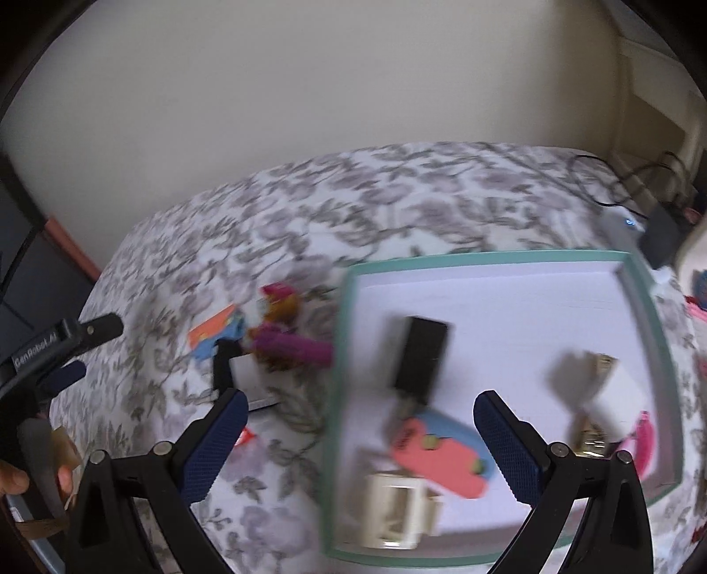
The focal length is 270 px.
distance camera to the black block: 16.6cm
the black block width, estimated: 2.6cm
the black block maximum length: 5.3cm
more distant: the pink-and-blue toy or the teal-rimmed white tray: the teal-rimmed white tray
greater camera distance (the cream clip, the purple stick): the purple stick
